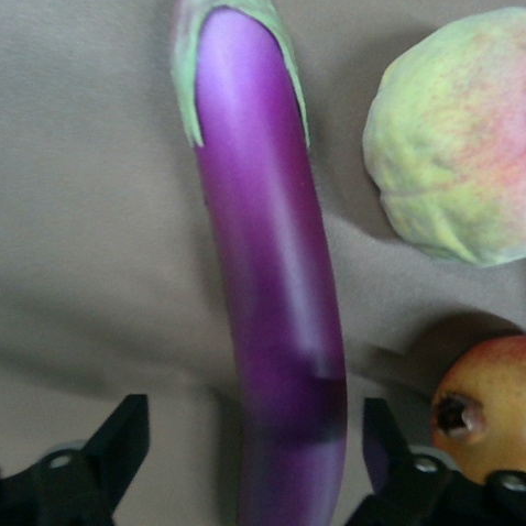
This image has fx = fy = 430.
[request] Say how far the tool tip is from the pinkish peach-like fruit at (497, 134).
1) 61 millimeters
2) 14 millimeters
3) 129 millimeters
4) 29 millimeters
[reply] 3)
